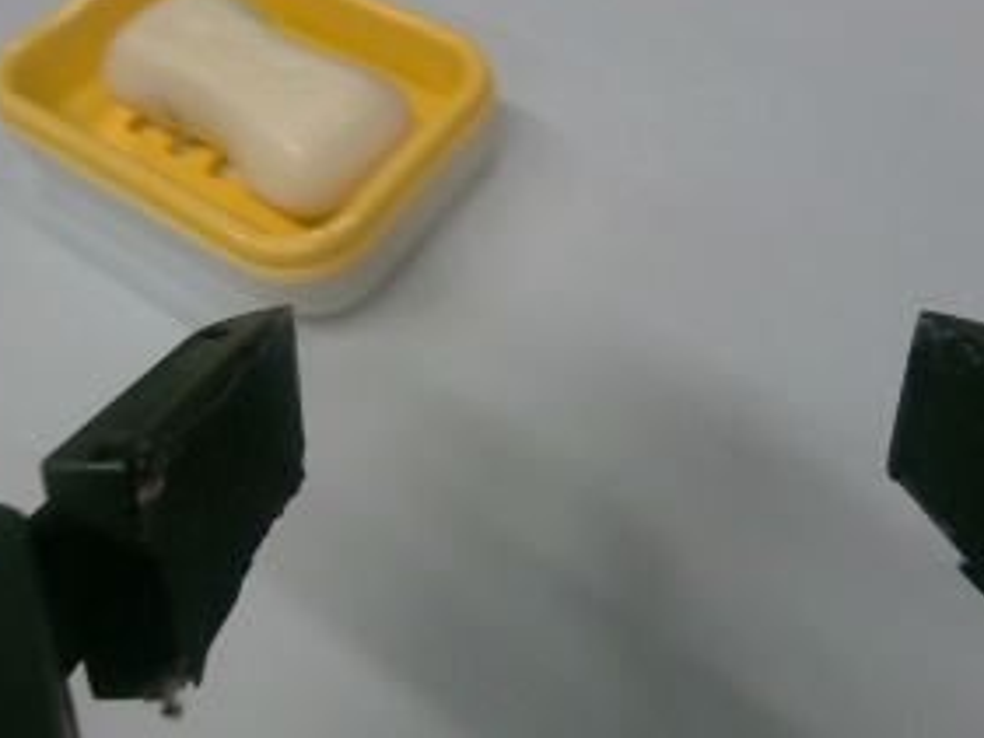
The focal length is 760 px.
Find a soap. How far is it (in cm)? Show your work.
Pixel: (253, 71)
Edges: (215, 145), (291, 35)
Size in the image = sqrt((291 - 215)^2 + (145 - 35)^2) = 134 px
True size ≈ 3.8 cm
Distance from the camera = focal length * true size / size in the image = 760 * 3.8 / 134 = 21.6 cm
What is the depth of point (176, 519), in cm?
6.6
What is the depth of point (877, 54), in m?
0.272
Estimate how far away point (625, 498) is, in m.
0.189
